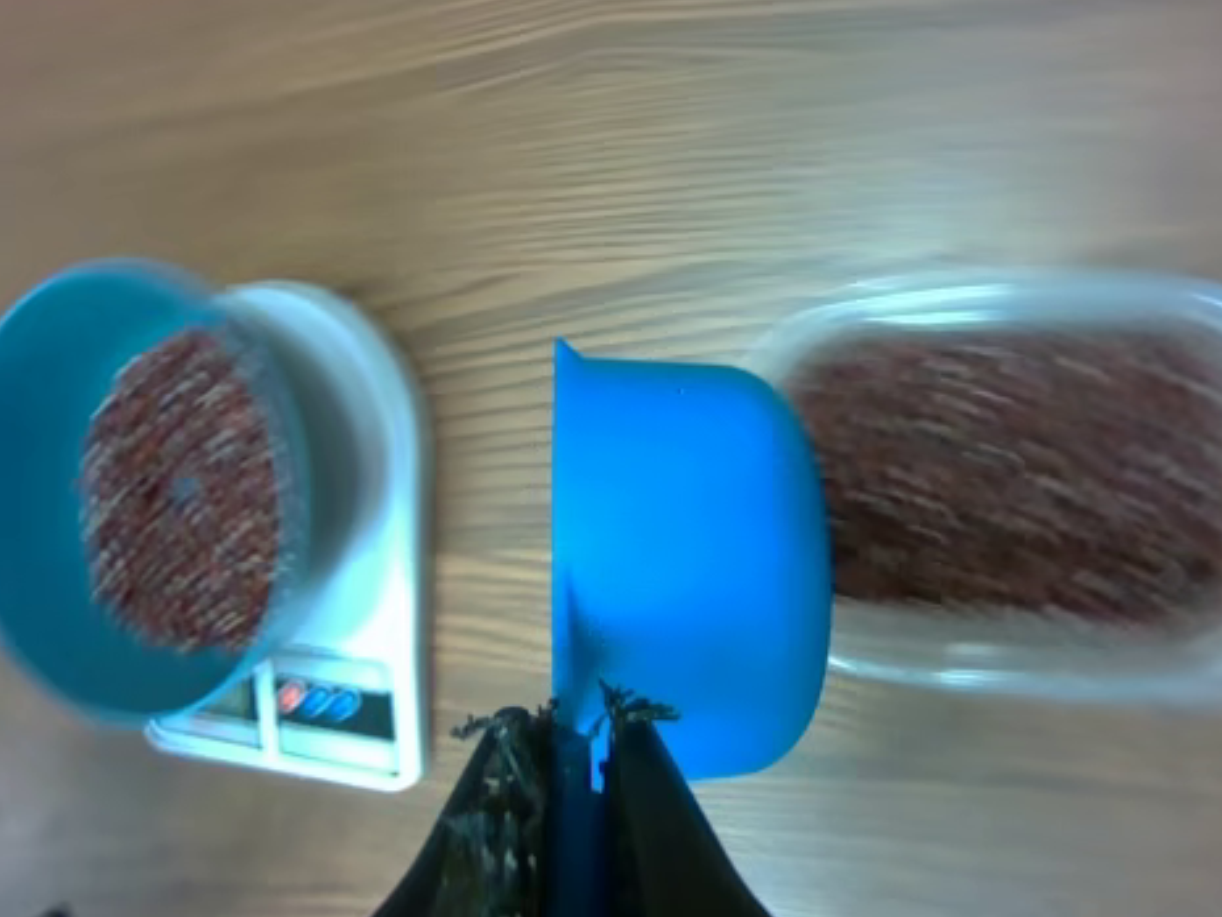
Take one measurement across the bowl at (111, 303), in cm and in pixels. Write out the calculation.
Actual size ≈ 16.9 cm
Edges: (127, 261), (127, 723)
Size in the image = 723 − 261 = 462 px
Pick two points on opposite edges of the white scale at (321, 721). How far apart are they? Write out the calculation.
Actual size ≈ 21.7 cm
Edges: (281, 771), (358, 310)
Size in the image = √((358 − 281)² + (771 − 310)²) = 467 px
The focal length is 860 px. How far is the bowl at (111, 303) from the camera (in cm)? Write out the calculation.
Depth = focal length × actual size / size in the image = 860 × 16.9 / 462 = 31.5 cm
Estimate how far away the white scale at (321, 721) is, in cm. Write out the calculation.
Depth = focal length × actual size / size in the image = 860 × 21.7 / 467 = 40.0 cm
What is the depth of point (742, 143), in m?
0.333
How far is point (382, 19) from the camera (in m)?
0.383
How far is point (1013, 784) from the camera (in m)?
0.308
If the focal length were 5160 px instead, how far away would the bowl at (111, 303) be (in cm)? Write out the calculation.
Depth = focal length × actual size / size in the image = 5160 × 16.9 / 462 = 188.8 cm
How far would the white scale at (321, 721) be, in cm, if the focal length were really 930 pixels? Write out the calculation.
Depth = focal length × actual size / size in the image = 930 × 21.7 / 467 = 43.2 cm
